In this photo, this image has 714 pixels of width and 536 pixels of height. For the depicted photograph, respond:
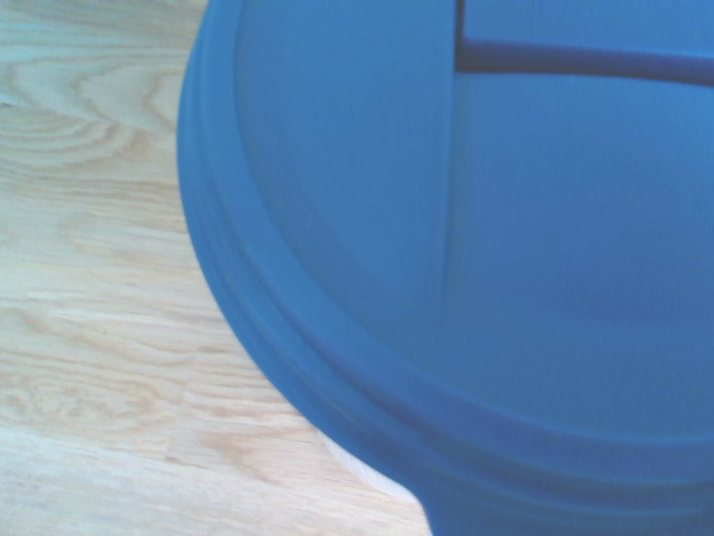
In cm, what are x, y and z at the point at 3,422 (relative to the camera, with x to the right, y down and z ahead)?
(-14.9, 6.8, 28.7)

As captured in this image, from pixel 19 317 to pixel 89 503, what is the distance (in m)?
0.088

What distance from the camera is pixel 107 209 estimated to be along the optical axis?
0.321m

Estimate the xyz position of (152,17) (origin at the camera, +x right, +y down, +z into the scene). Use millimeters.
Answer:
(-108, -128, 358)

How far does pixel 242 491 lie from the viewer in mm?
280

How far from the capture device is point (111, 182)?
1.069 feet

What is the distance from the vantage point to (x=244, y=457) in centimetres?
28.4

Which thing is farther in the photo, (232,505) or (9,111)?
(9,111)

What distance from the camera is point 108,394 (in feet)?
0.958

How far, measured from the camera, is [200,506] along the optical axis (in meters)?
0.278

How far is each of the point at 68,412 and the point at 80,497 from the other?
3.5 cm

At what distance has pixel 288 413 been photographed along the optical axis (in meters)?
0.291

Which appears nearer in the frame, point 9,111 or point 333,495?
point 333,495

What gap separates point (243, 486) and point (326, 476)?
34 millimetres

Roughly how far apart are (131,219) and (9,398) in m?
0.093

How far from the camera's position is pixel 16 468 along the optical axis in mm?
281

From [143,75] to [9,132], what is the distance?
70mm

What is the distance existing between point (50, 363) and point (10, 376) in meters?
0.017

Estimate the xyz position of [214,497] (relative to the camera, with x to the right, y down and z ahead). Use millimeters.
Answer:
(-59, 96, 279)

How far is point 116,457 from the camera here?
0.930 ft

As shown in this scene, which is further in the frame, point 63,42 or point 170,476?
point 63,42
